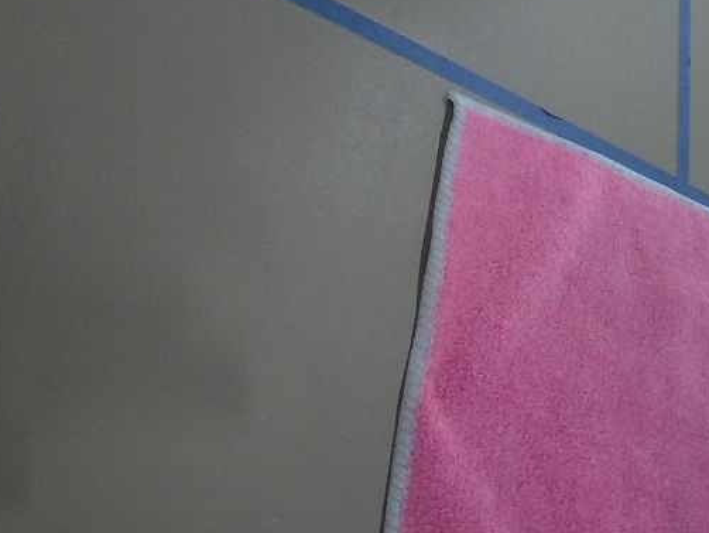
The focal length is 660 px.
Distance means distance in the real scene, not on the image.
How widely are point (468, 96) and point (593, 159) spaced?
0.252 ft

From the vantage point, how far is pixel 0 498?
192mm

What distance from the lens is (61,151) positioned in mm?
215

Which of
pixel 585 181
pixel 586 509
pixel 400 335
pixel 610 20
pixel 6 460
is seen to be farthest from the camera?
pixel 610 20

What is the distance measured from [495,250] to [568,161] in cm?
6.7

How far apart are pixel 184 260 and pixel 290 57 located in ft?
0.310

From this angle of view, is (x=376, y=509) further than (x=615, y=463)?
No

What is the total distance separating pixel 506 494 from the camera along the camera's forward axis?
274 millimetres

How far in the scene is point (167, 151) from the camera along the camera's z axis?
231 mm

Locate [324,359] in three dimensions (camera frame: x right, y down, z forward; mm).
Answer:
(-11, 35, 247)

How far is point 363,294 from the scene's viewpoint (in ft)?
0.850

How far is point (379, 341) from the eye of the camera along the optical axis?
25.9 centimetres

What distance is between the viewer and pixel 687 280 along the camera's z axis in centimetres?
34.4

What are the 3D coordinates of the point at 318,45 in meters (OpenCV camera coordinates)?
(-0.015, -0.091, 0.268)

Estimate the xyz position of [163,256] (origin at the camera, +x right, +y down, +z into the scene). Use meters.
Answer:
(-0.066, -0.003, 0.225)

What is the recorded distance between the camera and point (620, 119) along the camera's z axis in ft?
1.141

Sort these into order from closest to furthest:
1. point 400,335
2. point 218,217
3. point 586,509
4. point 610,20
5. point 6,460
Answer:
point 6,460 < point 218,217 < point 400,335 < point 586,509 < point 610,20

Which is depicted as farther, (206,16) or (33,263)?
(206,16)

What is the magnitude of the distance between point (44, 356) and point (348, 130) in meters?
0.142

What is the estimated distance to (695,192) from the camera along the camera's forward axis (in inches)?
14.43

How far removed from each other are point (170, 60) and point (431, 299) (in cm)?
13.8

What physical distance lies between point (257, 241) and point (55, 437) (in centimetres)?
9.3

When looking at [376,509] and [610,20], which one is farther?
[610,20]
